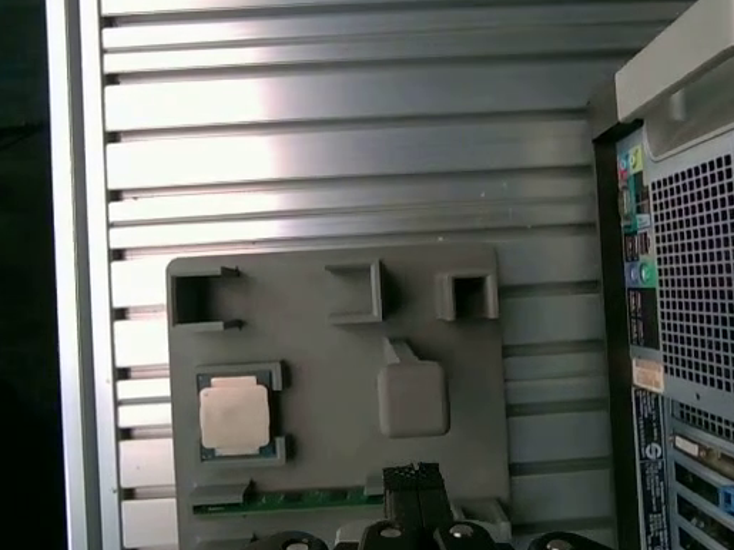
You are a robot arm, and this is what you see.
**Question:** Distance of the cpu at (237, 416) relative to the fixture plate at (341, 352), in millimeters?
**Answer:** Roughly 77 millimeters.

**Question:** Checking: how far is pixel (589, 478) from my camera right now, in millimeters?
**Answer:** It's 375 millimeters away.

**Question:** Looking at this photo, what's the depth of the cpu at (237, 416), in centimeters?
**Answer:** 35.7 centimeters from the camera.

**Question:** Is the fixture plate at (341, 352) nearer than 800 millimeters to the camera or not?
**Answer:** Yes.

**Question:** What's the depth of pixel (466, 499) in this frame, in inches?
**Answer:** It's about 14.6 inches away.

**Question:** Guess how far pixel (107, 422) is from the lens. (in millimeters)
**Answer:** Somewhere near 380 millimeters.

